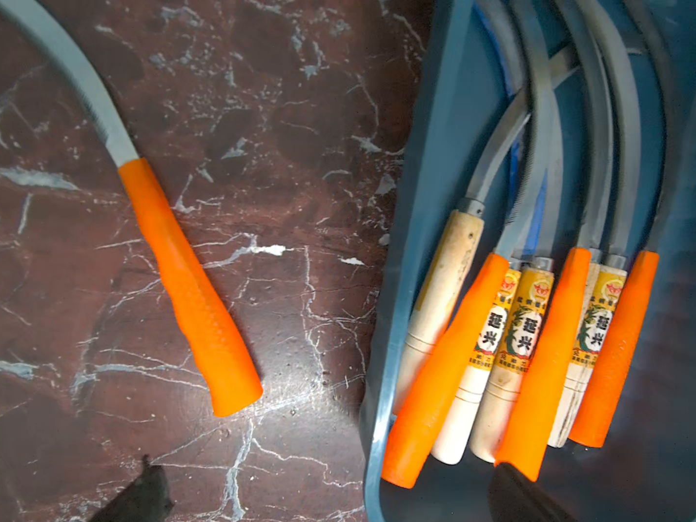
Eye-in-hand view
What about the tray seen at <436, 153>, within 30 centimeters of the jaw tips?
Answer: Yes
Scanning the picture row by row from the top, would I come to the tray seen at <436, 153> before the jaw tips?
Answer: Yes
